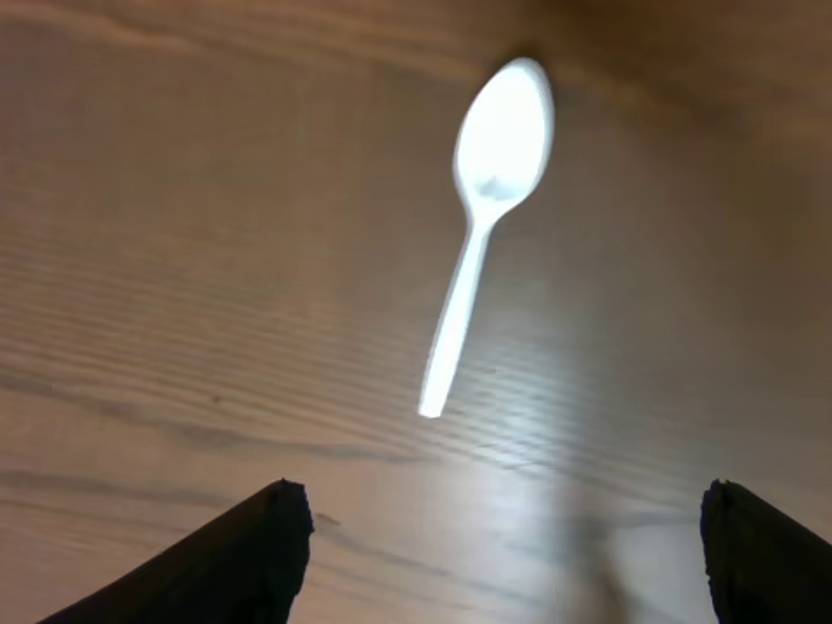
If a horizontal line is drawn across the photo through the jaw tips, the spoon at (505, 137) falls above it.
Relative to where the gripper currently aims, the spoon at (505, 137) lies 0.3 centimeters to the right and 3.4 centimeters up.
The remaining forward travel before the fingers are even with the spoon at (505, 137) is 17.5 centimeters.
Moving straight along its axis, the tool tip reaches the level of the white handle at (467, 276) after 17.6 centimeters.
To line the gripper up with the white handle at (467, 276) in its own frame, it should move 1.5 centimeters to the left and 3.0 centimeters down.
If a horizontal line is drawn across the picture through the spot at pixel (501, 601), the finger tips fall above it.
